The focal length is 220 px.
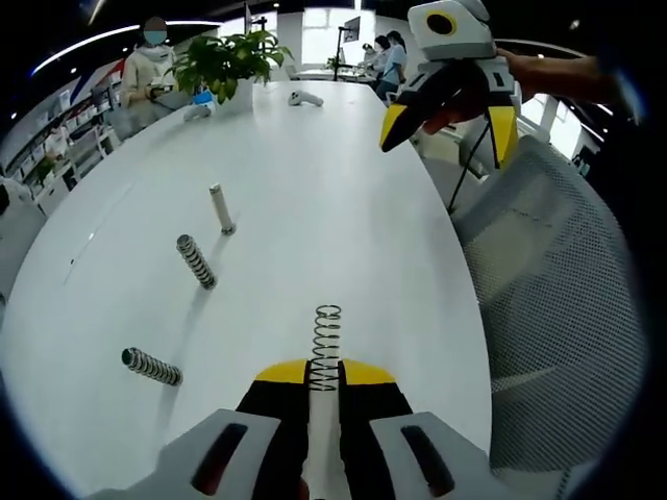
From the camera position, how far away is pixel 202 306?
0.553 feet

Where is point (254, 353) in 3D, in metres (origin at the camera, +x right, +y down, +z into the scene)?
(-0.055, 0.071, 0.149)

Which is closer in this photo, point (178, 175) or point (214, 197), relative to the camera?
point (214, 197)

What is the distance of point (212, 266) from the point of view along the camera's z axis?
196mm

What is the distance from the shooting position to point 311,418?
4.79 inches

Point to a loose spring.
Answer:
(325, 345)

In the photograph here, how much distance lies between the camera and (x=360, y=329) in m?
0.166

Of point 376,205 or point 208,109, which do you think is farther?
point 208,109

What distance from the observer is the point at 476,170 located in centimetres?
92.8

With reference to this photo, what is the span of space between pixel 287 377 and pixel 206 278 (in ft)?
0.422

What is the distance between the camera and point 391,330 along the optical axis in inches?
6.53

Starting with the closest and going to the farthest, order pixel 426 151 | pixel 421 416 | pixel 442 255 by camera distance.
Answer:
pixel 421 416 → pixel 442 255 → pixel 426 151

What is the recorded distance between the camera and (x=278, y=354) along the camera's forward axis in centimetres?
15.0

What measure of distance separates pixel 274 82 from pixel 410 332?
1.895 meters

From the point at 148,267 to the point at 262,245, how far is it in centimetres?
14.1

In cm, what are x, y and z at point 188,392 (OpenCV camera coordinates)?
(-10.7, 10.2, 12.1)

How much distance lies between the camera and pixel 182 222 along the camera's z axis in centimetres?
23.5

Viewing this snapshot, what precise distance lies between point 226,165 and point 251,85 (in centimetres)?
47.5
